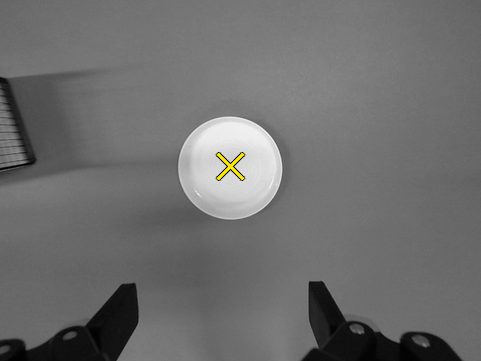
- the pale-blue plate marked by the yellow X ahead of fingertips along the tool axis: 368 mm
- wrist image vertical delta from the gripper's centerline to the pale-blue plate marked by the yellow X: Up 45 mm
